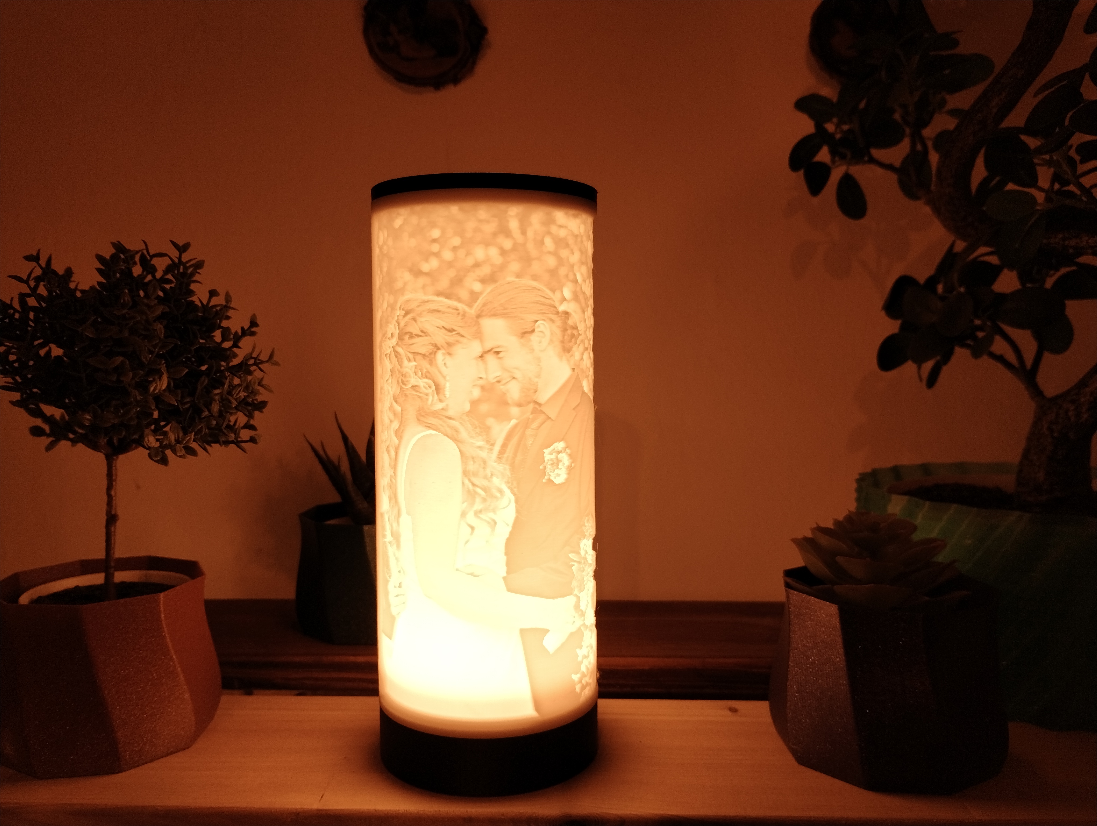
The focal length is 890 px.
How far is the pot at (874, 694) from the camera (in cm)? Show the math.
Edge pixels: (769, 690), (1002, 688)
Real span ≈ 9.3 cm
Span in the image = √((1002 - 769)² + (690 - 688)²) = 233 px
Distance from the camera = focal length · real span / span in the image = 890 · 9.3 / 233 = 35.5 cm
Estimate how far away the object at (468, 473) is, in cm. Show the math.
Edge pixels: (484, 171), (488, 793)
Real span ≈ 24.5 cm
Span in the image = √((488 - 484)² + (793 - 171)²) = 622 px
Distance from the camera = focal length · real span / span in the image = 890 · 24.5 / 622 = 35.1 cm
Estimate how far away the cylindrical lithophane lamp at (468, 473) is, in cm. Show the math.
Edge pixels: (484, 172), (488, 794)
Real span ≈ 24.5 cm
Span in the image = √((488 - 484)² + (794 - 172)²) = 622 px
Distance from the camera = focal length · real span / span in the image = 890 · 24.5 / 622 = 35.1 cm
